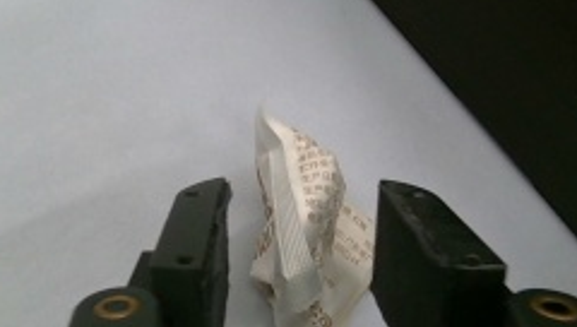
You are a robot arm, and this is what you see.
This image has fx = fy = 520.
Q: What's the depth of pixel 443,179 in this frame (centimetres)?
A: 14.0cm
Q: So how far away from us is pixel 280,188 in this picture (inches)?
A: 3.7in
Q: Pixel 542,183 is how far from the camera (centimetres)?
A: 13.7cm
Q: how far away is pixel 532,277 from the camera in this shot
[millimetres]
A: 134mm
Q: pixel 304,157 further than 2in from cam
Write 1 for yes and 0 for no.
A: 1
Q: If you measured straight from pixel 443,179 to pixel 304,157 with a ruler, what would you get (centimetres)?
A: 5.8cm
